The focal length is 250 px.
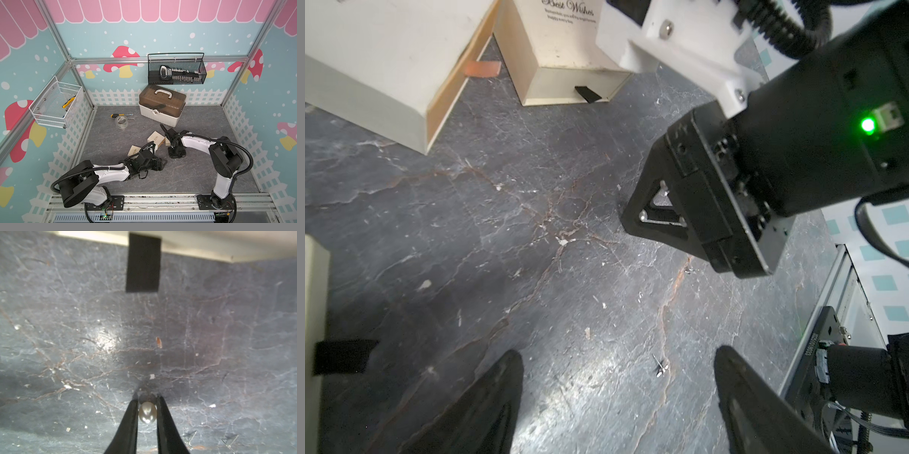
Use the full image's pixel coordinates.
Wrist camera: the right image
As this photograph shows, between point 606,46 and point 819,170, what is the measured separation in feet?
0.386

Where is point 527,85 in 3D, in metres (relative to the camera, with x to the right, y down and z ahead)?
(-0.048, -0.081, 0.155)

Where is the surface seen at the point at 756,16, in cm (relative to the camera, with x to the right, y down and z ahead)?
(6.1, -8.0, 9.8)

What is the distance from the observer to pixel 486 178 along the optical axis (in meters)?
0.145

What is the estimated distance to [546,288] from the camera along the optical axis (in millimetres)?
150

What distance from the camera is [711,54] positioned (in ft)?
0.372

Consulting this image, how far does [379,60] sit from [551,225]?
0.100 m

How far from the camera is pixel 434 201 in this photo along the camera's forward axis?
0.129 metres

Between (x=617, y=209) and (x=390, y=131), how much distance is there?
0.133 metres

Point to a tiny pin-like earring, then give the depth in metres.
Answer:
[660, 369], 0.181 metres

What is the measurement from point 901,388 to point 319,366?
0.422 meters

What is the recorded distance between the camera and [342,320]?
10.4 cm

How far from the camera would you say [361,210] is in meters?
0.114

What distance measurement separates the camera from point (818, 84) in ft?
0.289

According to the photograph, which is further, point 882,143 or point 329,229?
point 329,229

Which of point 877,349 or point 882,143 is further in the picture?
point 877,349

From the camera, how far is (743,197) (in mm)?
102

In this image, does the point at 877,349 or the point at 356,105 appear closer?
the point at 356,105
